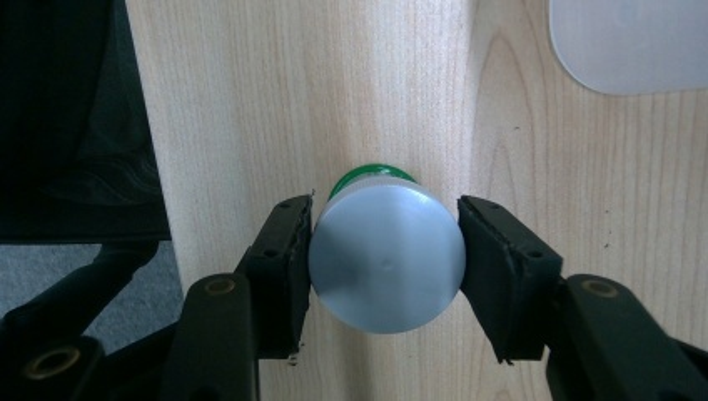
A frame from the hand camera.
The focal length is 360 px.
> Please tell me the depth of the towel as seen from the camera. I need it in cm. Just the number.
not found
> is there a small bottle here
yes
